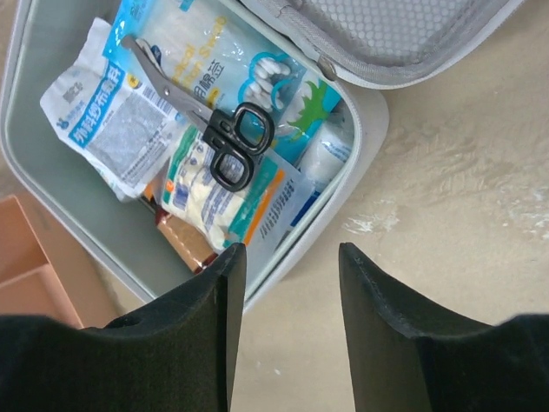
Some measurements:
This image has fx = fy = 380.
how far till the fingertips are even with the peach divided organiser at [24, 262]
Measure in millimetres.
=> approximately 134 millimeters
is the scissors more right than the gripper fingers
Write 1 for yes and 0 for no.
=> 0
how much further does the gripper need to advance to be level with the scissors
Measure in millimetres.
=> approximately 127 millimeters
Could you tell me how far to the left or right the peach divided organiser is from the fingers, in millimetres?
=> left: 301 millimeters
